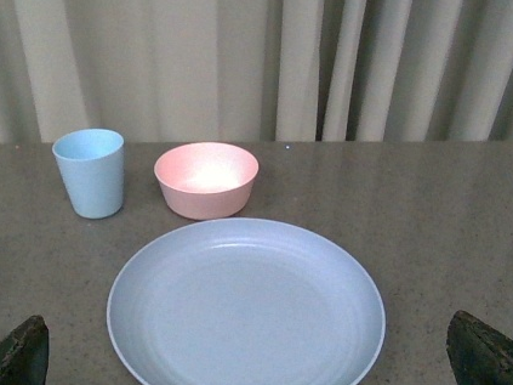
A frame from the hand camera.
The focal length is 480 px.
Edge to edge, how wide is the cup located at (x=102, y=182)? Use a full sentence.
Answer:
Width-wise, the cup located at (x=102, y=182) comes in at 6.5 centimetres.
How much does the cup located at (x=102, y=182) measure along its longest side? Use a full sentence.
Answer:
Based on the photo, the length of the cup located at (x=102, y=182) is estimated at 10.1 centimetres.
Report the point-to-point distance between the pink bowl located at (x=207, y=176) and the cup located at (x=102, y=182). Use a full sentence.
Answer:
Between the pink bowl located at (x=207, y=176) and the cup located at (x=102, y=182), the distance is 14.2 centimetres.
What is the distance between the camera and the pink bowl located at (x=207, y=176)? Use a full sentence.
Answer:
From the viewpoint of this photo, the pink bowl located at (x=207, y=176) is 59.9 centimetres away.
